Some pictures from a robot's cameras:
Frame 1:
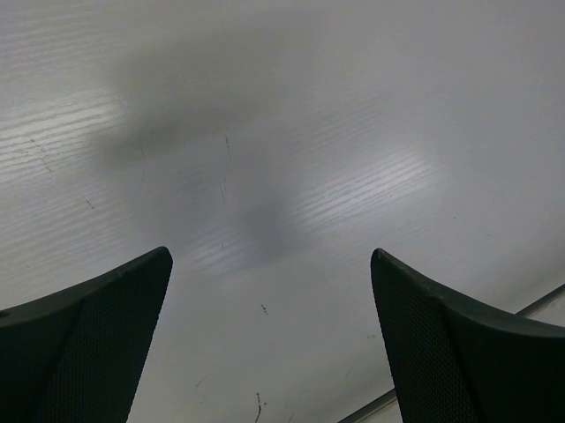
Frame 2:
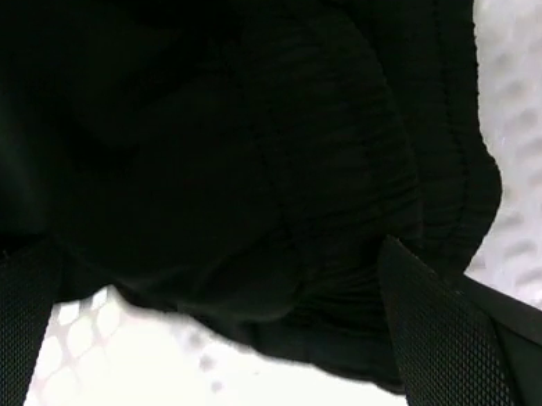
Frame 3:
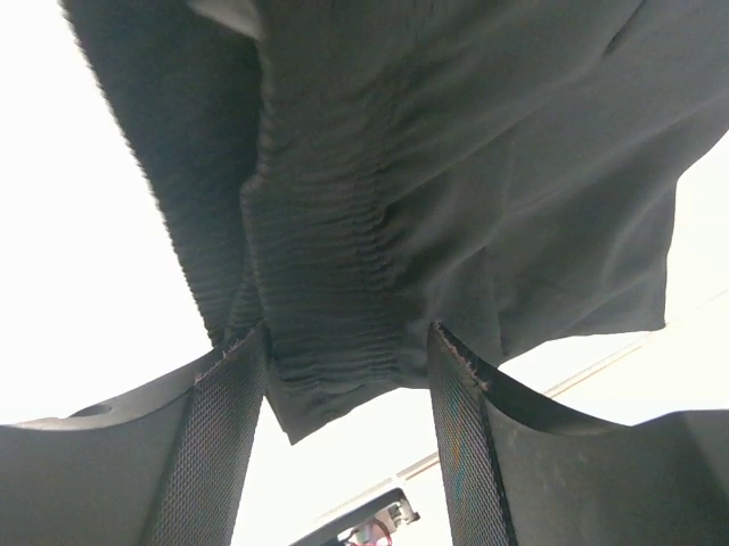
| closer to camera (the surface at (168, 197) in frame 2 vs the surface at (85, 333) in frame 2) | the surface at (168, 197) in frame 2 |
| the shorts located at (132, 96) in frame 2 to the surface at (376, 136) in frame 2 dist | 6.4 cm |
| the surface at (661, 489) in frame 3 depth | 3.7 cm |
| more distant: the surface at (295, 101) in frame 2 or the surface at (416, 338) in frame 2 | the surface at (295, 101) in frame 2 |
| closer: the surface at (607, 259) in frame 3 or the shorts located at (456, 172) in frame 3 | the shorts located at (456, 172) in frame 3 |
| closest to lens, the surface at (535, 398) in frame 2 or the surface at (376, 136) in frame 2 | the surface at (535, 398) in frame 2 |
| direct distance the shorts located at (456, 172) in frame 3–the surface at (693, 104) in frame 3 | 10.0 cm |
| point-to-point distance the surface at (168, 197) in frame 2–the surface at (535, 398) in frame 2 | 9.3 cm |
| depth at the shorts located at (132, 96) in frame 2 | 13.7 cm |
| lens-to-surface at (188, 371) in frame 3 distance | 9.9 cm |
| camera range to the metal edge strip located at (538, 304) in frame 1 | 41.6 cm |
